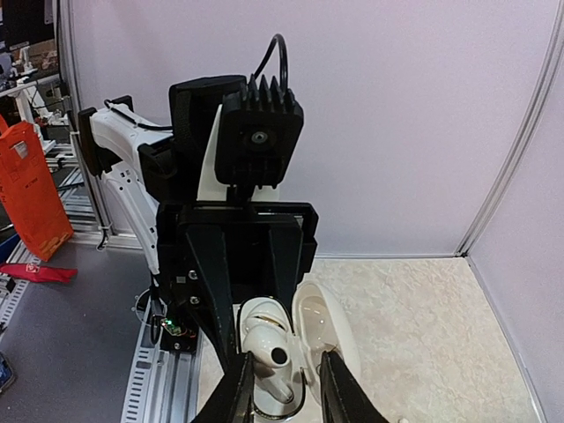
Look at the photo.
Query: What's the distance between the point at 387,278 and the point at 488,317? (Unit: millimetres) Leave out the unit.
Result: 299
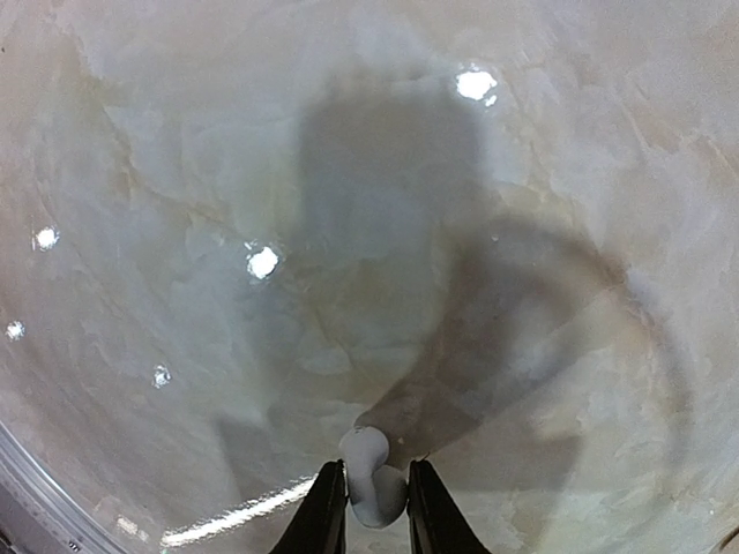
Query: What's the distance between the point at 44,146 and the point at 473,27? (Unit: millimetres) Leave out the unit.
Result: 119
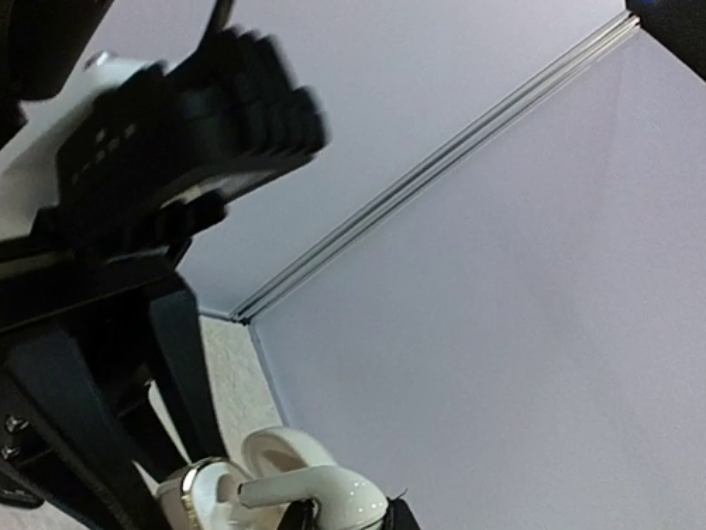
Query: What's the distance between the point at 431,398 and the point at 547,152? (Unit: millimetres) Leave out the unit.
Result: 440
